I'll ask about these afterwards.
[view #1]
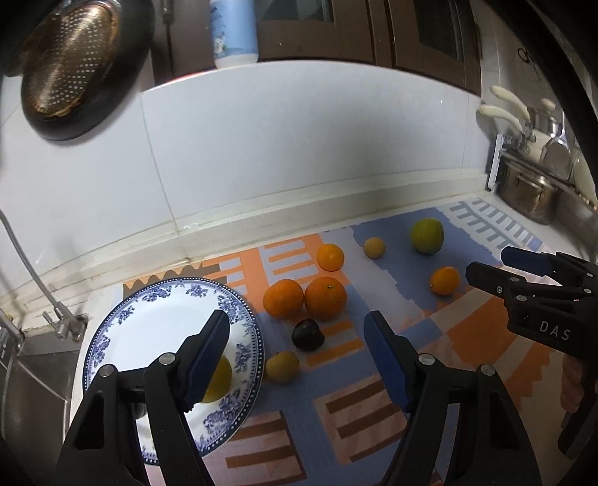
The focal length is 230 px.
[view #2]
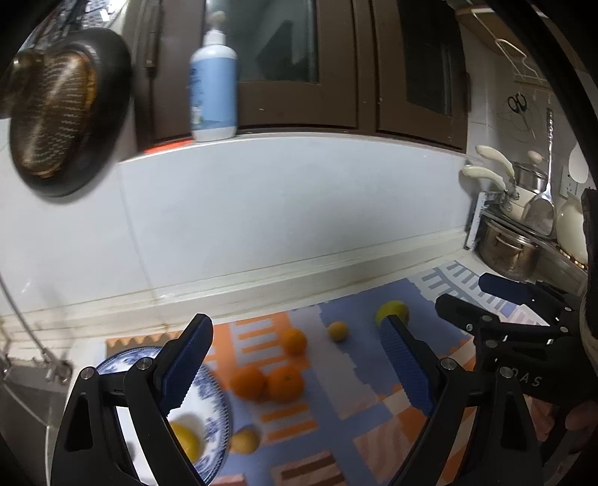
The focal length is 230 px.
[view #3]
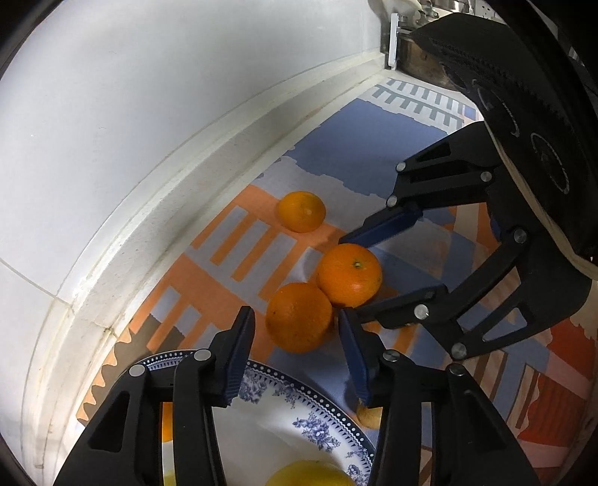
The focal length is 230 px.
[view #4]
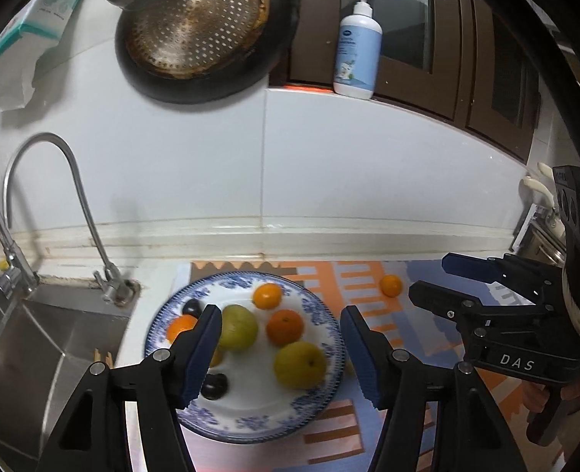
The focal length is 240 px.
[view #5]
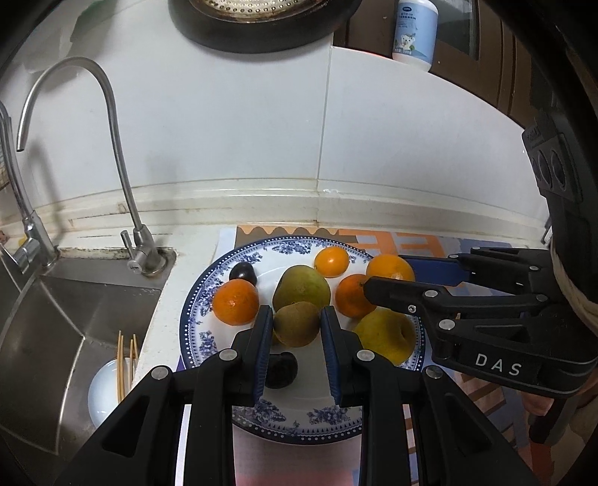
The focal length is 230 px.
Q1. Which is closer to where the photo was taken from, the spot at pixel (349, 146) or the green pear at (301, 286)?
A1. the green pear at (301, 286)

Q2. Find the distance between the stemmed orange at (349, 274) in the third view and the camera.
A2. 122 millimetres or so.

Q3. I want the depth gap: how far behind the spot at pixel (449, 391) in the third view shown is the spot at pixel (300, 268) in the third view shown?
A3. That's about 107 millimetres.

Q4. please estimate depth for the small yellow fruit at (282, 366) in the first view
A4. Estimated at 160 millimetres.

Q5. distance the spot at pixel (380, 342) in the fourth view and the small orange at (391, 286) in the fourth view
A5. 248 millimetres or so.

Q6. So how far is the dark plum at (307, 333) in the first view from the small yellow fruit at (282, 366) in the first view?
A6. Somewhere around 36 millimetres.

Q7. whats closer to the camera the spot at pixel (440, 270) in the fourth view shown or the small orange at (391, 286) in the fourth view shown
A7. The small orange at (391, 286) in the fourth view shown is the nearer one.

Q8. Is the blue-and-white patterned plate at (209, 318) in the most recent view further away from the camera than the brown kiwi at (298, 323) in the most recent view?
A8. yes

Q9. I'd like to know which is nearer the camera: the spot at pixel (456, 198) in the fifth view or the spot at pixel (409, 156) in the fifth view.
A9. The spot at pixel (409, 156) in the fifth view is closest.

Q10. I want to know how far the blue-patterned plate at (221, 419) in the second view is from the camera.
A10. Somewhere near 178 millimetres.

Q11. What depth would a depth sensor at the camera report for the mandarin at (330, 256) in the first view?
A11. The camera is 257 millimetres from the mandarin at (330, 256) in the first view.

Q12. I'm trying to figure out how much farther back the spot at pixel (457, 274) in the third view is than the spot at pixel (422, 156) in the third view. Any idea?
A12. 23 millimetres behind.

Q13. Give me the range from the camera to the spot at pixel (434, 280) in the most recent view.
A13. Roughly 140 millimetres.

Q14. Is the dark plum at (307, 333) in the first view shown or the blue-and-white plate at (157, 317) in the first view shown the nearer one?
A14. That's the dark plum.

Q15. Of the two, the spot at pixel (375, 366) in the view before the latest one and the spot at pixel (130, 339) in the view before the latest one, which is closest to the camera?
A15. The closer one is the spot at pixel (375, 366) in the view before the latest one.

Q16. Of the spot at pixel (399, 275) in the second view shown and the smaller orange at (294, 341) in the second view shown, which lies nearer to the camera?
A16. The nearer one is the smaller orange at (294, 341) in the second view shown.

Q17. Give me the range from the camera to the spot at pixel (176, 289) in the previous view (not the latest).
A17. I'd say 291 millimetres.

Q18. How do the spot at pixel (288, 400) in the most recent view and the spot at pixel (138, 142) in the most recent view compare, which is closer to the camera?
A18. Closer: the spot at pixel (288, 400) in the most recent view

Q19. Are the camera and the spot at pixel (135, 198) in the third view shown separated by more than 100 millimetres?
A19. yes

